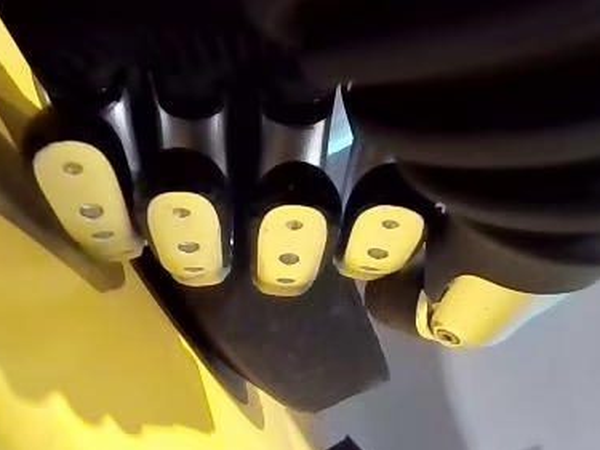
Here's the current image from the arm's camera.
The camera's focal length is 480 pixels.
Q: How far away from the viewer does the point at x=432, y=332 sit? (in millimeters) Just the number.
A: 113
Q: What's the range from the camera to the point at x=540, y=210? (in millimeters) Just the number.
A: 62
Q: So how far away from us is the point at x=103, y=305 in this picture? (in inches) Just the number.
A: 4.4
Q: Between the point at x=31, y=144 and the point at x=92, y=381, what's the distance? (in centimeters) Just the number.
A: 4.4
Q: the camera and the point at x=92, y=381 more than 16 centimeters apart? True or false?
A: false
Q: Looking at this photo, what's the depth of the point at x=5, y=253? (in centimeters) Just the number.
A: 9.0
